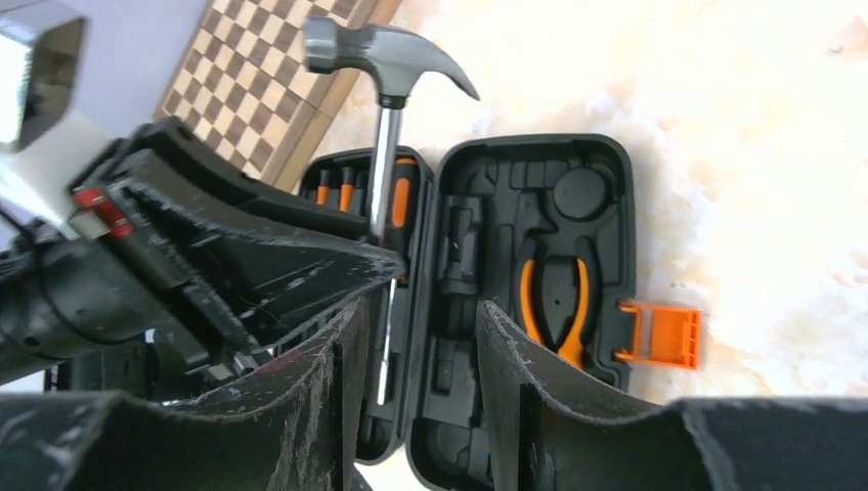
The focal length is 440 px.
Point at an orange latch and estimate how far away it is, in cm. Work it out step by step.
Position in the image: (667, 343)
Endpoints: (655, 363), (662, 306)
Size in the image = √((662 - 655)² + (363 - 306)²) = 57 px
Physical size ≈ 3.5 cm
Depth = focal length × physical size / size in the image = 440 × 3.5 / 57 = 27.0 cm
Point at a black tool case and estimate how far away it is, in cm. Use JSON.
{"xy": [531, 191], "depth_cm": 31.9}
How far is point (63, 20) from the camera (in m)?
0.14
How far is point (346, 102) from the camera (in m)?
0.45
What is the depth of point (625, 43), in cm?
31.9
